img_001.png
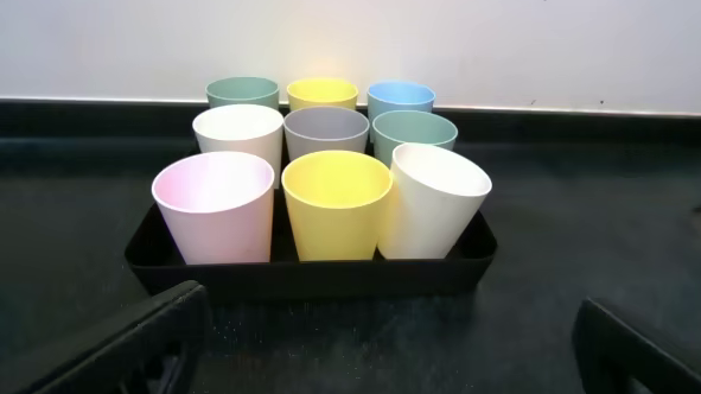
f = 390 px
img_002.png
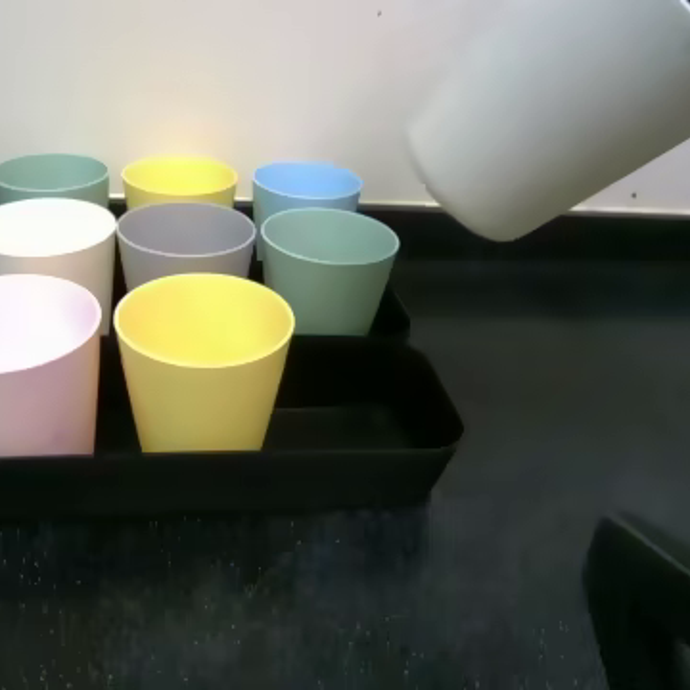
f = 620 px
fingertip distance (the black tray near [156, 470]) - 0.169 m
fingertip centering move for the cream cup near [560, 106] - 0.077 m right / 0.057 m up
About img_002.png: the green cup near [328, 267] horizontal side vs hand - Right
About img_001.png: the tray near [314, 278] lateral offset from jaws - 0.048 m left
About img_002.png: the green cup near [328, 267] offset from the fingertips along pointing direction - 0.231 m
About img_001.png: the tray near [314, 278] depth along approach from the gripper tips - 0.138 m
